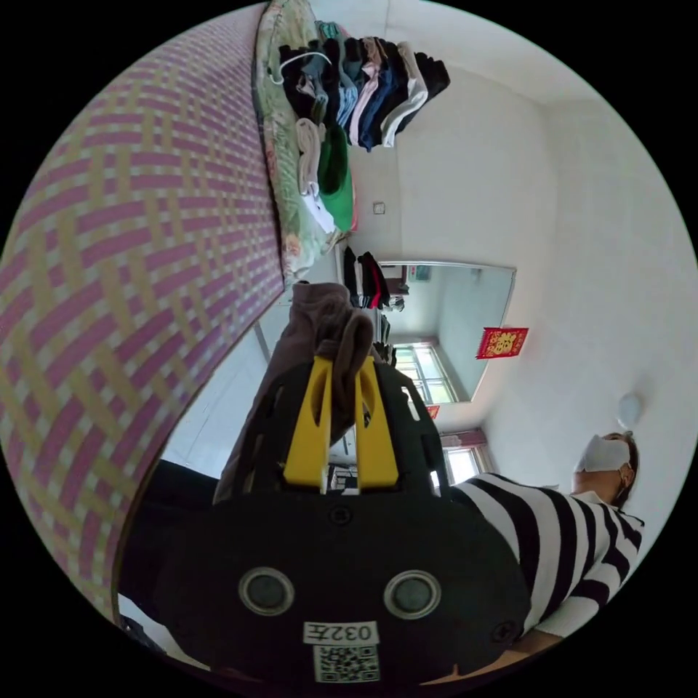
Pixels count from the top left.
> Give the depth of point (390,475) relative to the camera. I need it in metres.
0.062
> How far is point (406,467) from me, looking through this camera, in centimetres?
6.3
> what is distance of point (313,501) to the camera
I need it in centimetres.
4.8
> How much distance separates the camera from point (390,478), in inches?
2.4
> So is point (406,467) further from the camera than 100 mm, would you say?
No.
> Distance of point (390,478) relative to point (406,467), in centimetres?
0.7
